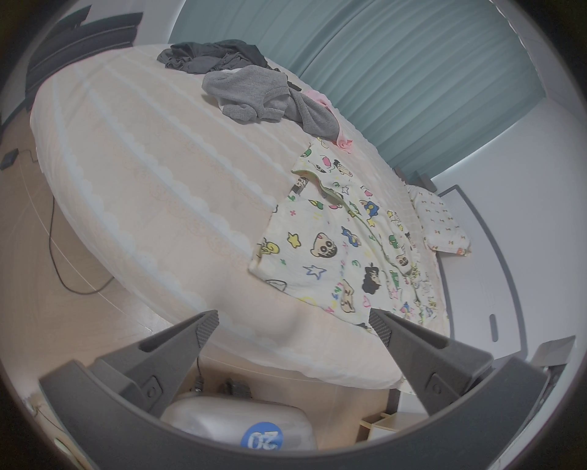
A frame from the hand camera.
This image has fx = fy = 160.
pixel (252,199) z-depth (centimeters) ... 19.8
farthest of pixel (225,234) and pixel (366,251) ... pixel (366,251)
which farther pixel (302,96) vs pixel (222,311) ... pixel (302,96)
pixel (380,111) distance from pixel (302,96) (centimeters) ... 124.9
